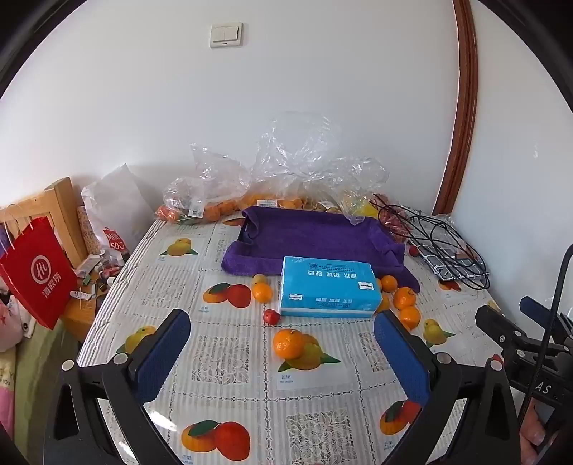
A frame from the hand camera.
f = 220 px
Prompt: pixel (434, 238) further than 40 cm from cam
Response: Yep.

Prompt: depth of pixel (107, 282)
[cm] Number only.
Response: 53.7

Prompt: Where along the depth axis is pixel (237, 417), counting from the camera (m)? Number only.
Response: 0.201

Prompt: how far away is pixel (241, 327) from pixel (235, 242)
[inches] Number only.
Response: 6.6

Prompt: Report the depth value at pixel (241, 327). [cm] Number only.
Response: 31.4

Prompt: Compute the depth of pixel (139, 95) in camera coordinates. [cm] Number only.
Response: 43.9

